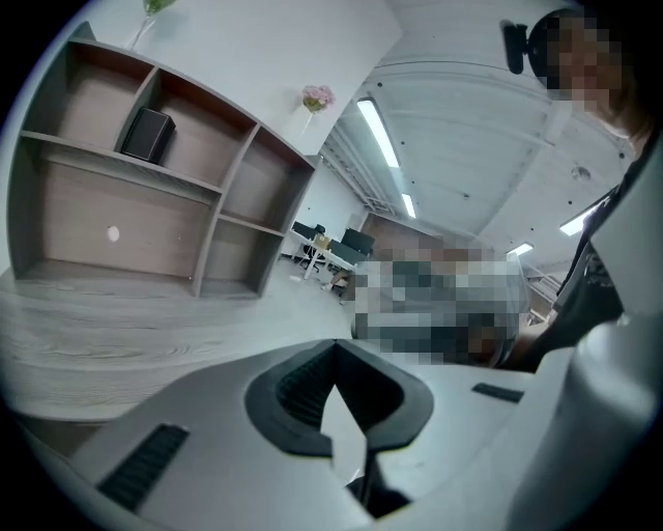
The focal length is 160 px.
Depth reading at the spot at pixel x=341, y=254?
Approx. 2.55 m.
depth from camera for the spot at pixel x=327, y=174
Approx. 3.57 m.
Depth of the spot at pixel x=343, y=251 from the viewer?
Approx. 2.54 m.
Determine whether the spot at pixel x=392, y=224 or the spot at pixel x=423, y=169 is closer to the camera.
The spot at pixel x=423, y=169.
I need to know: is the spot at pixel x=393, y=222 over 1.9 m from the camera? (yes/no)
Yes.
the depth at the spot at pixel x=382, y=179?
Approx. 3.25 m.
